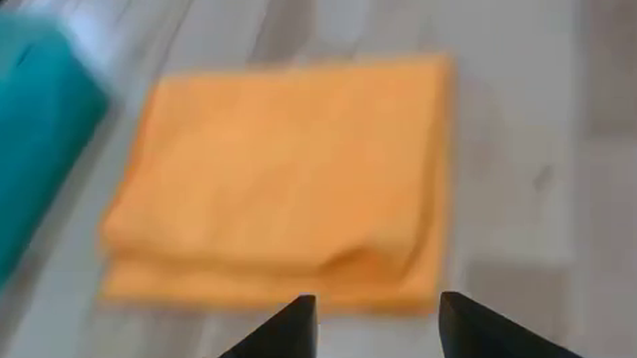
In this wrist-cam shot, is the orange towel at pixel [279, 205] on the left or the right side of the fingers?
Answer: left
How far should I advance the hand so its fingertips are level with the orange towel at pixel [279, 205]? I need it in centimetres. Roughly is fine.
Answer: 14 cm
